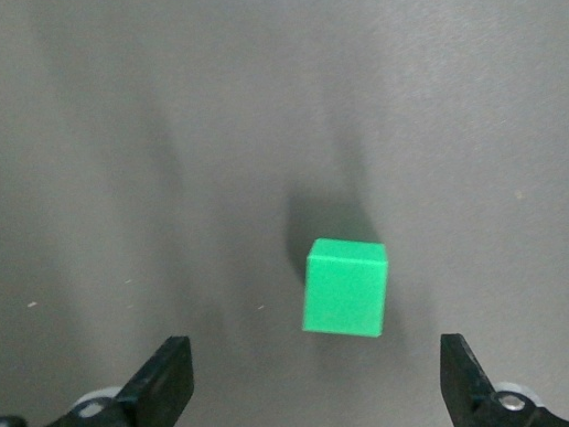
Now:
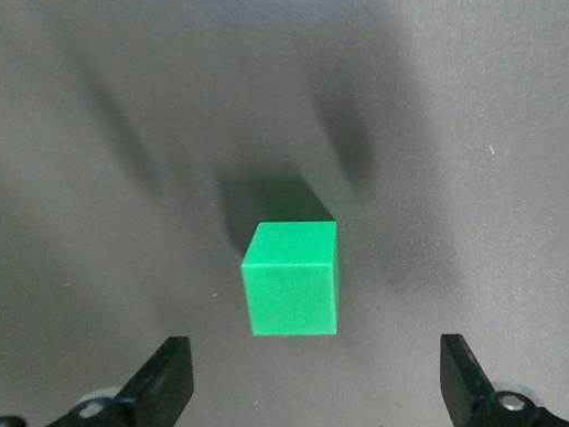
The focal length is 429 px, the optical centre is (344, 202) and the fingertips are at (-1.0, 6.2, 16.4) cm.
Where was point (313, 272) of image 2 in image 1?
[370, 269]
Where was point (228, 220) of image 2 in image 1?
[290, 233]
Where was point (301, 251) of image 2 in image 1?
[359, 252]
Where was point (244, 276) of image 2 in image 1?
[308, 267]
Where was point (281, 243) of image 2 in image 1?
[341, 247]
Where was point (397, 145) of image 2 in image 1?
[440, 182]
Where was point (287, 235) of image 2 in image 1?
[344, 245]
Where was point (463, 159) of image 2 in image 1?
[493, 200]
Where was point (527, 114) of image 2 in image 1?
[546, 168]
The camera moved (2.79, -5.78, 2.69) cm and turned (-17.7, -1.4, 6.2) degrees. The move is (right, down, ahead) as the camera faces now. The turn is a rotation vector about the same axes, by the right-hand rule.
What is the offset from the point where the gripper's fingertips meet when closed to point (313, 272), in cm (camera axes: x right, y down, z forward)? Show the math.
In image 1: (370, 269)
Lens distortion: small
Corrected for the turn = (370, 269) rotated by (17.7, 1.4, -6.2) degrees = (381, 132)
Shift in y = 132 - 272 = -140 px
Pixels from centre = 132 - 202 = -70 px
Depth = (focal length * move down - pixels from centre * move ahead) / shift = (429 * (-5.78) - (-70) * 2.69) / (-140) = (-2479.62 - (-188.3)) / (-140) = -2291.32 / (-140) = 16.4 cm
Right of the camera = (x - centre x) * depth / focal length = (313 - 344) * 16.4 / 429 = -1.2 cm
Down from the camera = (y - centre y) * depth / focal length = (272 - 202) * 16.4 / 429 = 2.7 cm
Offset = (right, down, depth) - fingertips = (-1.2, 2.7, 16.4) - (-1.0, 6.2, 16.4) = (-0.2, -3.5, 0.0) cm
Would the fingertips close on that exact spot? no
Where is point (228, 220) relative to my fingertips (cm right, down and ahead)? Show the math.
In image 1: (290, 233)
Lens distortion: small
Corrected for the turn = (290, 233) rotated by (17.7, 1.4, -6.2) degrees = (296, 104)
Shift in y = 104 - 220 = -116 px
Pixels from centre = 104 - 202 = -98 px
Depth = (focal length * move down - pixels from centre * move ahead) / shift = (429 * (-5.78) - (-98) * 2.69) / (-116) = (-2479.62 - (-263.62)) / (-116) = -2216 / (-116) = 19.1 cm
Right of the camera = (x - centre x) * depth / focal length = (228 - 344) * 19.1 / 429 = -5.2 cm
Down from the camera = (y - centre y) * depth / focal length = (220 - 202) * 19.1 / 429 = 0.8 cm
Offset = (right, down, depth) - fingertips = (-5.2, 0.8, 19.1) - (-1.0, 6.2, 16.4) = (-4.2, -5.4, 2.7) cm
Would the fingertips close on that exact spot? no
